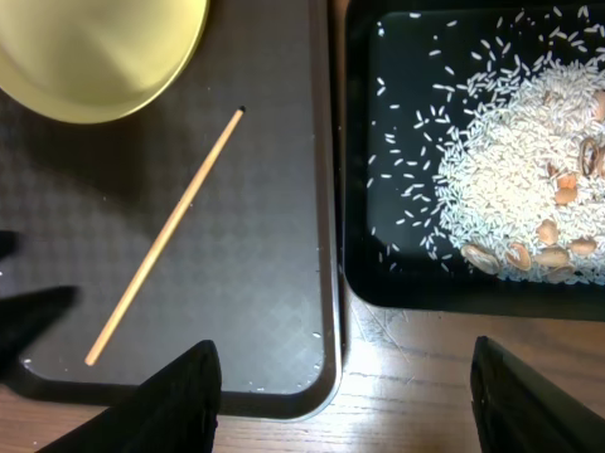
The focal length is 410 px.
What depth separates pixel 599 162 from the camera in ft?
0.75

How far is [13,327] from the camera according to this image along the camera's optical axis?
208mm

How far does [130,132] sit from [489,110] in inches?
9.60

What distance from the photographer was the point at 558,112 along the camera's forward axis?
0.752 ft

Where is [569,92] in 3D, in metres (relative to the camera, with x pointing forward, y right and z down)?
(0.226, 0.157, -0.079)

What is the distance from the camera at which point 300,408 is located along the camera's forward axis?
1.000 ft

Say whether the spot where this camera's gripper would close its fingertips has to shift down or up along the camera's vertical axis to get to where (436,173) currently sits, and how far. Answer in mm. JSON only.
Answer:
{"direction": "up", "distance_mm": 69}

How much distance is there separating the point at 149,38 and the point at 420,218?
217mm

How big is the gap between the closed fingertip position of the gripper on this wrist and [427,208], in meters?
0.19

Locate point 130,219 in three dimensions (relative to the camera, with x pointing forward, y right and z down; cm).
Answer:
(31.6, -12.7, -0.5)

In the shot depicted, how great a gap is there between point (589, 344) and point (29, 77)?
1.405 feet

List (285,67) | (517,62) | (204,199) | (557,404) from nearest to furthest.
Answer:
(557,404)
(517,62)
(285,67)
(204,199)

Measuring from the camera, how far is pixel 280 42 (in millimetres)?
263

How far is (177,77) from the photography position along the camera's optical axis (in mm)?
283

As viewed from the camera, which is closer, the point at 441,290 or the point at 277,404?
the point at 441,290

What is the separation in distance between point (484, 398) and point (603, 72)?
0.756ft

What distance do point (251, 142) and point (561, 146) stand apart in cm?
19.6

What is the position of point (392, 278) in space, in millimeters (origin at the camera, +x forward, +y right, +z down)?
(274, 62, 35)

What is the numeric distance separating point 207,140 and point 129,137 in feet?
0.20

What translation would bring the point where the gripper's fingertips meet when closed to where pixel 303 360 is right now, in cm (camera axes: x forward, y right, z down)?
(21.1, -0.7, 6.5)

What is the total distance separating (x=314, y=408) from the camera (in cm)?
29.8

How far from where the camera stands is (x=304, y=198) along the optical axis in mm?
280

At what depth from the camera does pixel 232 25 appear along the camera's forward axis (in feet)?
0.88

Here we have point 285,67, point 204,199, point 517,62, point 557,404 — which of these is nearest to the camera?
point 557,404

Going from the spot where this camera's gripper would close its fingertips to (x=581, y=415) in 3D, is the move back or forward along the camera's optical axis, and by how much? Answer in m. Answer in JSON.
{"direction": "back", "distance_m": 0.038}

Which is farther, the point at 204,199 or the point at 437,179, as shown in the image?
the point at 204,199
